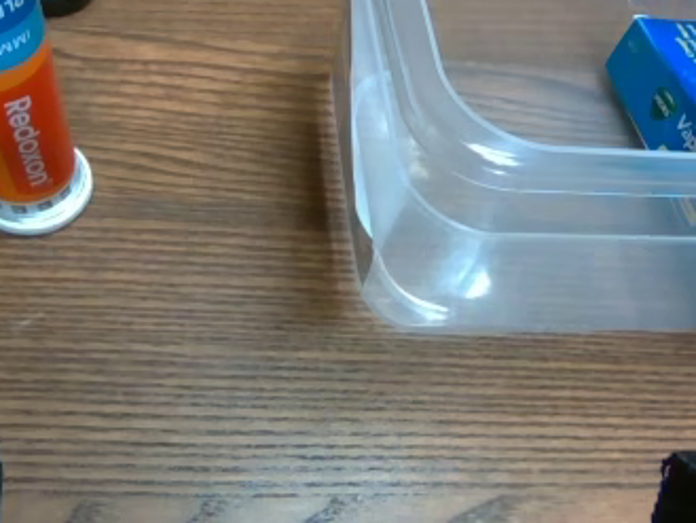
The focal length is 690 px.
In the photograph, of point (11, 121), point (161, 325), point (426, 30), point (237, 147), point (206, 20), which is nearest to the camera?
point (426, 30)

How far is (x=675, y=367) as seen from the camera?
223 millimetres

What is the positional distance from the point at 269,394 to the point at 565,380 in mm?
91

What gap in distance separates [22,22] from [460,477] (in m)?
0.158

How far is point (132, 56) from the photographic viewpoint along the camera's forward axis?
0.795 feet

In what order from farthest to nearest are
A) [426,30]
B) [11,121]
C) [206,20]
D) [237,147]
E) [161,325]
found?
[206,20] > [237,147] > [161,325] > [11,121] > [426,30]

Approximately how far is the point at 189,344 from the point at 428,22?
11.2 centimetres

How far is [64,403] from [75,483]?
2.1cm

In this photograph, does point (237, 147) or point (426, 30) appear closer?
point (426, 30)

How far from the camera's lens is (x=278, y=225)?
0.220 meters

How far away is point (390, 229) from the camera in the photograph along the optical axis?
160 mm

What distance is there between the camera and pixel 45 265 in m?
0.198

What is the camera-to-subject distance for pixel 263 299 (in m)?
0.207

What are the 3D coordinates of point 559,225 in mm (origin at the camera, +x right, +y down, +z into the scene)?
(45, -8, 147)

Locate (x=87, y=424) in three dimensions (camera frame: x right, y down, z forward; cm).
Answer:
(-6.8, 4.3, 18.0)

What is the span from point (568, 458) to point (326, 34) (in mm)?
174

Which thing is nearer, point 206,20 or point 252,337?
point 252,337

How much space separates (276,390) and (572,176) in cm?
10.3

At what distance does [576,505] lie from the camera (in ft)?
0.641

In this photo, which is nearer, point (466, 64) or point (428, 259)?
point (428, 259)

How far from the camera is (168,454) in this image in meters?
0.180

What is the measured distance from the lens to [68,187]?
0.201 metres

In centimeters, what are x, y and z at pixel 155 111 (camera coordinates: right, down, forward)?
(-6.6, -5.2, 23.2)
